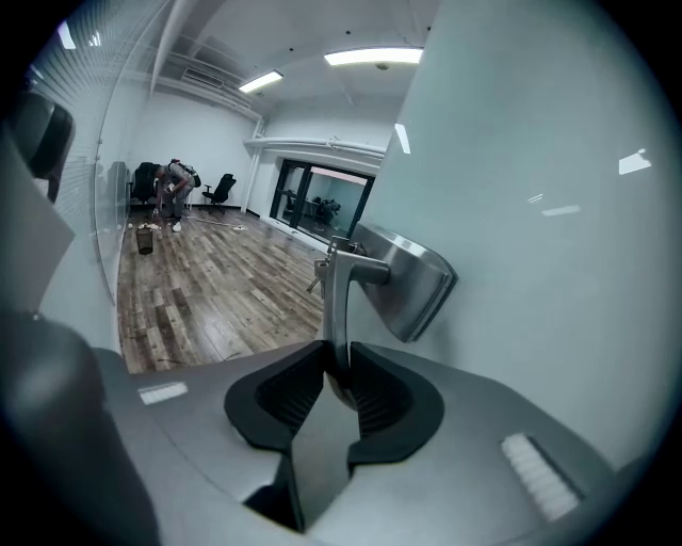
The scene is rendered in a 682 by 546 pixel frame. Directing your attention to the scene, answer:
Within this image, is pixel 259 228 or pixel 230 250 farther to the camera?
pixel 259 228

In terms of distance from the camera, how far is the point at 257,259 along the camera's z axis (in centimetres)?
187.1

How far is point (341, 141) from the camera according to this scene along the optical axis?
2.070m

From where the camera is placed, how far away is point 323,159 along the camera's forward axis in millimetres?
2634

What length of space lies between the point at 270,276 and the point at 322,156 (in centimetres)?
231.8

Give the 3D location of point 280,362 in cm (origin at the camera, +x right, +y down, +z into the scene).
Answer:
(-3.2, 4.8, 7.3)

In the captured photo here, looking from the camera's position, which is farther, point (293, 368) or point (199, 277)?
point (199, 277)

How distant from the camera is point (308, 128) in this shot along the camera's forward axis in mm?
2437

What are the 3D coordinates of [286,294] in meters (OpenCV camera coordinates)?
(-0.546, 0.258, 1.496)

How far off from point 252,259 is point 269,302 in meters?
0.800

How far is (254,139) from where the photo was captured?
2.757 metres

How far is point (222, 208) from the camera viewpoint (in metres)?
3.052

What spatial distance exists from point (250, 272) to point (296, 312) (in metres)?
0.729

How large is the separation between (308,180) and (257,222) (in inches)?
55.85

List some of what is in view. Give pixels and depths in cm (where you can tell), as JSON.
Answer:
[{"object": "door handle", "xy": [339, 309], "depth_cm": 10.4}, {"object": "glass door", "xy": [533, 213]}]

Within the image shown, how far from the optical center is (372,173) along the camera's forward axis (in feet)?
7.877

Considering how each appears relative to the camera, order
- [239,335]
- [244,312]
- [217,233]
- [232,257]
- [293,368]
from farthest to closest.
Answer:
[217,233] → [232,257] → [244,312] → [239,335] → [293,368]

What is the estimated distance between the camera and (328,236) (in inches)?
127.53
